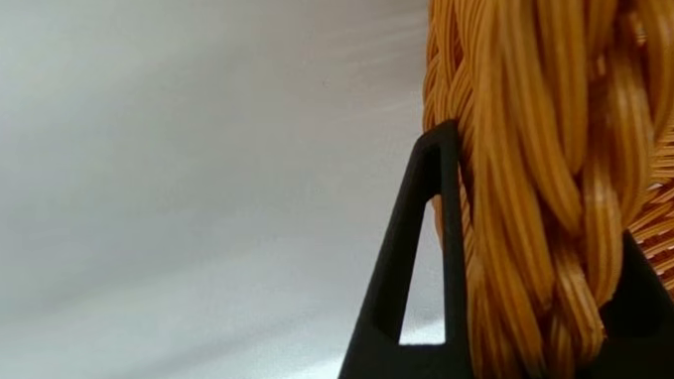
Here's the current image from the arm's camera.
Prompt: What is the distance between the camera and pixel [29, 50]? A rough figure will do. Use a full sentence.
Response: The estimated depth of pixel [29, 50] from the camera is 17 centimeters.

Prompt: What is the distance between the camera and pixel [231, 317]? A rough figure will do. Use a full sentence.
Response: The estimated depth of pixel [231, 317] from the camera is 23 centimeters.

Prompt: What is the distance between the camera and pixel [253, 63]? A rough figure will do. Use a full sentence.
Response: The estimated depth of pixel [253, 63] from the camera is 18 centimeters.

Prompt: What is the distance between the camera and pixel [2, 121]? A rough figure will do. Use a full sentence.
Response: The estimated depth of pixel [2, 121] from the camera is 17 centimeters.

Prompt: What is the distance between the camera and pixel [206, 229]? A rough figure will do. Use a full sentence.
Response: The estimated depth of pixel [206, 229] from the camera is 21 centimeters.

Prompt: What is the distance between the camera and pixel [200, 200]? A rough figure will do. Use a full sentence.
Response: The estimated depth of pixel [200, 200] from the camera is 20 centimeters.

